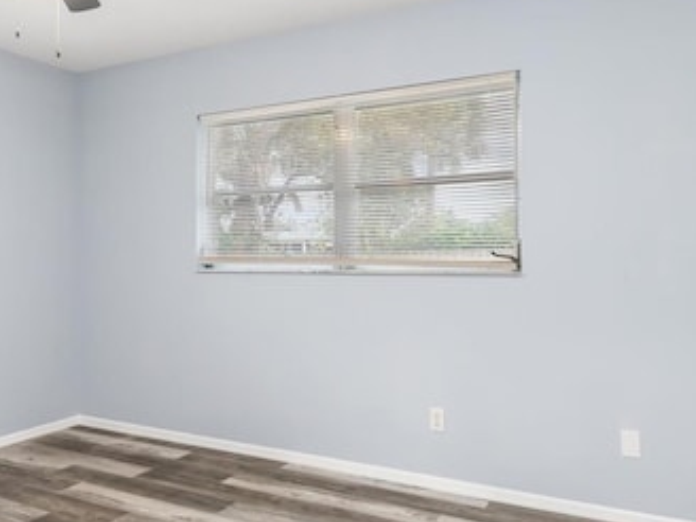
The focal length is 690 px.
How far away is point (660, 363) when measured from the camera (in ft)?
10.4

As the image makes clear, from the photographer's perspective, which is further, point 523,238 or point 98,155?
point 98,155

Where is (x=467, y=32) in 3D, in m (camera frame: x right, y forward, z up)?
(0.57, 3.51, 1.12)

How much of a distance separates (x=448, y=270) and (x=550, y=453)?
3.15 ft

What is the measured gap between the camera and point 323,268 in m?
3.88

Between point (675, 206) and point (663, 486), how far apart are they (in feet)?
3.92

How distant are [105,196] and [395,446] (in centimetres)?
248

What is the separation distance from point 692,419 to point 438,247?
131cm

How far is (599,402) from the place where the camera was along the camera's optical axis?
329cm

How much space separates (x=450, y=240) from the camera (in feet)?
11.8

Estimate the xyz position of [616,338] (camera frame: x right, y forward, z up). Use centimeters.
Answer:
(116, 325, -34)

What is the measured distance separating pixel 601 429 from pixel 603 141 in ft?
4.22

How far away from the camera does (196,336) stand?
13.8 ft

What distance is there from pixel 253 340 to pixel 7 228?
1.68 m

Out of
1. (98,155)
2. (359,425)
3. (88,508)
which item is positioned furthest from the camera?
(98,155)

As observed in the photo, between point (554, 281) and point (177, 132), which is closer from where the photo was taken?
point (554, 281)

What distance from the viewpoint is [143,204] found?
4.37 metres

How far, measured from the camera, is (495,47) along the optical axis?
3.46m

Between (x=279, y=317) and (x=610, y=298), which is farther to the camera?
(x=279, y=317)

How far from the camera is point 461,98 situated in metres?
3.59

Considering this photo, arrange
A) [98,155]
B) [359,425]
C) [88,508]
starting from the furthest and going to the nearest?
1. [98,155]
2. [359,425]
3. [88,508]

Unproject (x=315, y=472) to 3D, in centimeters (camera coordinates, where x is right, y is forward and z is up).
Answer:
(-19, 378, -114)

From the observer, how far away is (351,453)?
12.5 feet
